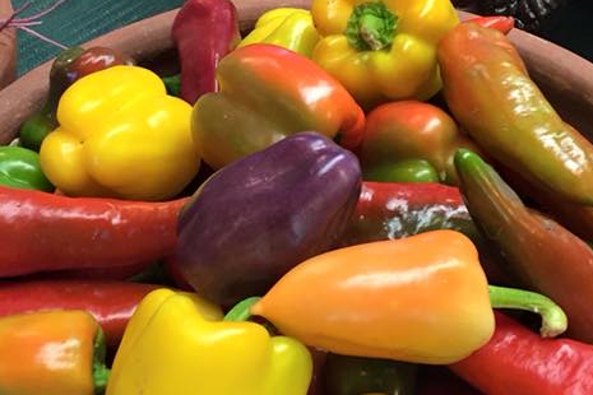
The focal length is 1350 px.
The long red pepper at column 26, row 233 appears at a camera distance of 25.6 inches.
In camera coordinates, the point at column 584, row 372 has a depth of 23.4 inches.
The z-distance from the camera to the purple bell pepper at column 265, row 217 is 23.2 inches.
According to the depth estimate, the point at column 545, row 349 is 23.8 inches from the camera.
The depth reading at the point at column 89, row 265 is 26.1 inches.
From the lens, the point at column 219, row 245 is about 23.3 inches away.
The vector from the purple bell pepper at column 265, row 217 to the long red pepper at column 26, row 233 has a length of 5.3 inches.
